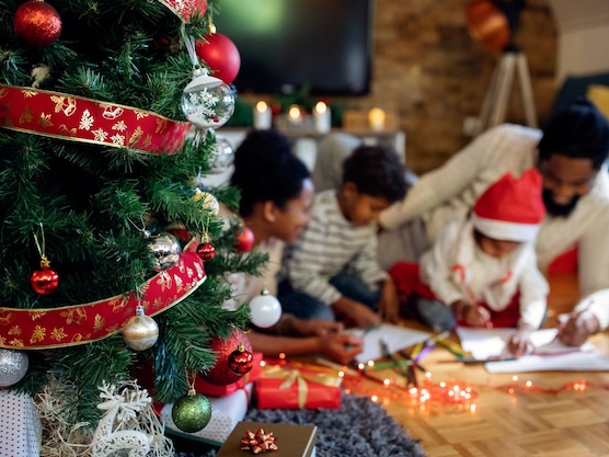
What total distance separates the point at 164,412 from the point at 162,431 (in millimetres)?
140

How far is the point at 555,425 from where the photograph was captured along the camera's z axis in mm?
1225

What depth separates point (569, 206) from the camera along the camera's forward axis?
1761mm

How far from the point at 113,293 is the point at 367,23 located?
10.5 ft

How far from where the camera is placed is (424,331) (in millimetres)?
1813

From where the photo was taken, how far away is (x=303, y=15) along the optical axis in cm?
370

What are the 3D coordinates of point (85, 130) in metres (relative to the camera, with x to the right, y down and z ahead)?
(-0.28, -0.13, 0.83)

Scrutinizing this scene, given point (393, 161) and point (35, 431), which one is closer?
point (35, 431)

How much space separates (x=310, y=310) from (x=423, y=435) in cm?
60

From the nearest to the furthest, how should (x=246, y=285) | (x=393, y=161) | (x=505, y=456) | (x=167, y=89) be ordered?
(x=167, y=89)
(x=505, y=456)
(x=246, y=285)
(x=393, y=161)

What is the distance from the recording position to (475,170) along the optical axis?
195 cm

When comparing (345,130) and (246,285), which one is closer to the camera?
(246,285)

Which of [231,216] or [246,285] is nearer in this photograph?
[231,216]

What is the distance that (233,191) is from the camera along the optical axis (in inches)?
45.0

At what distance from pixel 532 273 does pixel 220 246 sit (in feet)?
3.30

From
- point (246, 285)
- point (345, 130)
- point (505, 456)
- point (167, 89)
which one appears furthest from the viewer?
point (345, 130)

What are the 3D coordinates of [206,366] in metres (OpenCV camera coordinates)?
(-0.14, 0.19, 0.90)

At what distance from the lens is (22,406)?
892mm

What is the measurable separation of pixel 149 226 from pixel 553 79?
373 centimetres

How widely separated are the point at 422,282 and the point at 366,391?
62cm

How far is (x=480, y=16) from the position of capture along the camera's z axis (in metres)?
3.55

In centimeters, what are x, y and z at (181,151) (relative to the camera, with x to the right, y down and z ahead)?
(-18, -11, 93)

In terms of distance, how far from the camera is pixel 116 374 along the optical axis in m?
0.87
